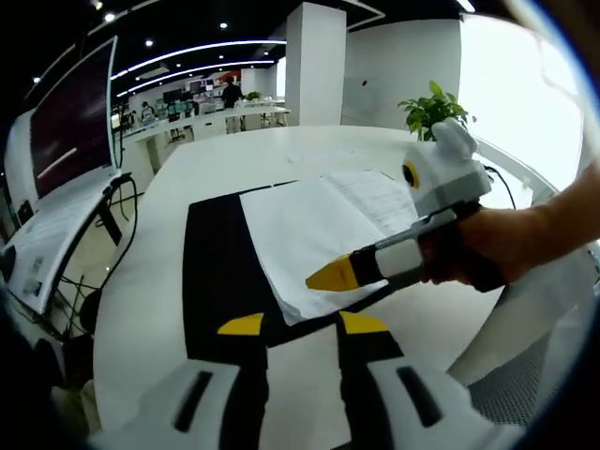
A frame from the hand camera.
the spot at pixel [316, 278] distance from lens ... 16.8 centimeters
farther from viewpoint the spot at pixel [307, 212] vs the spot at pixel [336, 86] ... The spot at pixel [336, 86]
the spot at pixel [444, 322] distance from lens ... 17.2 centimeters
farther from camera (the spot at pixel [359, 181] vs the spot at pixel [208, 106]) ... The spot at pixel [208, 106]
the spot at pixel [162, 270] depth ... 23.2 centimeters
